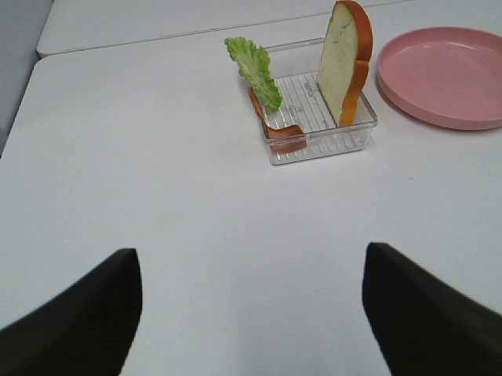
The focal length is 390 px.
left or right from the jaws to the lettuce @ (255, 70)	right
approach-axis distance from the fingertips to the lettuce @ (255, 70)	447 millimeters
